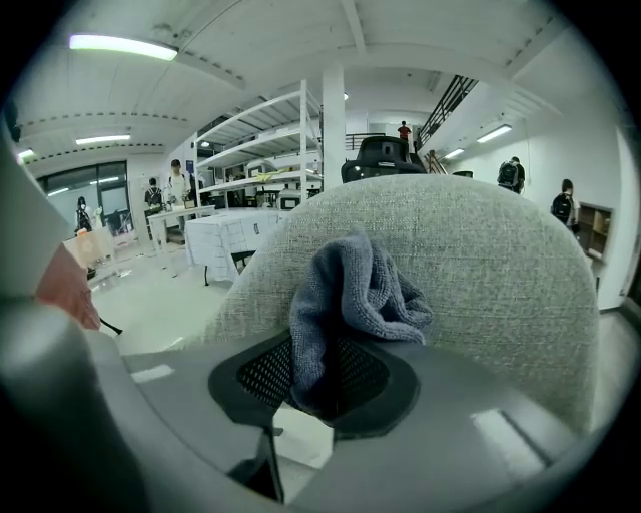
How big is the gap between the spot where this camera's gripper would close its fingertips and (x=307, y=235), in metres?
0.067

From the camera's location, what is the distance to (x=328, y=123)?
1.465 meters

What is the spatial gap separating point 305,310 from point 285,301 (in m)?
0.034

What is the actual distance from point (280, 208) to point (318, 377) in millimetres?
1804

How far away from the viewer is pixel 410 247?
0.293ft

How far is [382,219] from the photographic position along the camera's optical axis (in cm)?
9.6

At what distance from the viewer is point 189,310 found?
98.9 cm

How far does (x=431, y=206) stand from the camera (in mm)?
83

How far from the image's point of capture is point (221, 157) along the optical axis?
162.8 cm

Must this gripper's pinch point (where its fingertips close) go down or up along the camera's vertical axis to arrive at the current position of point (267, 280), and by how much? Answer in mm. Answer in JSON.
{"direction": "up", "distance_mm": 31}

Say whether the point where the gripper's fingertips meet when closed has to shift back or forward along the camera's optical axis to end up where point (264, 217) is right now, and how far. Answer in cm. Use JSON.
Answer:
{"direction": "forward", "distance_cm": 108.8}

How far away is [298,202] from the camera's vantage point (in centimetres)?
170.4

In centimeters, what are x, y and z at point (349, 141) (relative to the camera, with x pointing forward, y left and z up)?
(579.5, -136.9, 497.2)

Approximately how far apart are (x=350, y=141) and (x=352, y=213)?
765.8cm

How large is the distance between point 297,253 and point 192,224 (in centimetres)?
136.8

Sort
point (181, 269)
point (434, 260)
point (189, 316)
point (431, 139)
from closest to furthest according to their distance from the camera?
point (434, 260), point (189, 316), point (181, 269), point (431, 139)

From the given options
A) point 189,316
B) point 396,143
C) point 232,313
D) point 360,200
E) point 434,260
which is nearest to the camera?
point 434,260

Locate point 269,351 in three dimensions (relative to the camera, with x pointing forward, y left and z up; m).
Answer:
(0.071, 0.026, -0.052)

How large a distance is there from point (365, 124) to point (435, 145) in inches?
129.37

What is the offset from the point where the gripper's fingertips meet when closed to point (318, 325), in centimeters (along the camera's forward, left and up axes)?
(-1.3, -0.7, 0.7)

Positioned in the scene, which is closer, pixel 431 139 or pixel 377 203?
pixel 377 203

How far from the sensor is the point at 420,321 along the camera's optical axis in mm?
80

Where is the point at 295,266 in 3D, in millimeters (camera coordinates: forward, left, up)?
(117, 17, -10)

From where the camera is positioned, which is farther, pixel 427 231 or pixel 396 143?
pixel 396 143

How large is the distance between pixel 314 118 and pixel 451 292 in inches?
90.22

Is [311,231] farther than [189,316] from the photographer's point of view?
No

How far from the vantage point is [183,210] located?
56.26 inches
